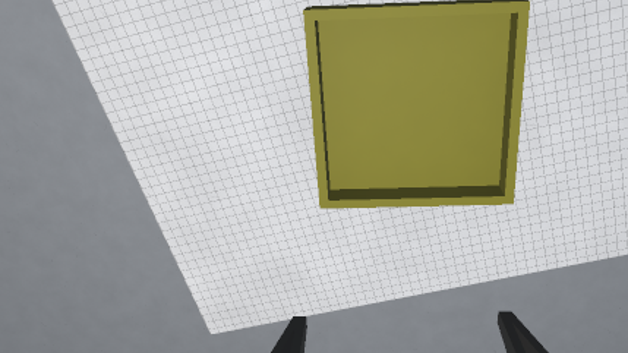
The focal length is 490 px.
Prompt: For alignment with the tray at pixel (416, 101), would you move the gripper left or right?
A. right
B. left
Response: A

Prompt: Is the robot's tool lined up with the spot at pixel (429, 43), allowing 2 centimeters of error?
A. Yes
B. No
Response: B

Prompt: Forward distance along the tool axis, fingertips to the tray at pixel (416, 101)?
A. 12 centimeters
B. 6 centimeters
C. 24 centimeters
Response: C

Prompt: how far ahead along the gripper direction is the spot at pixel (429, 43)
A. 13 centimeters
B. 24 centimeters
Response: B

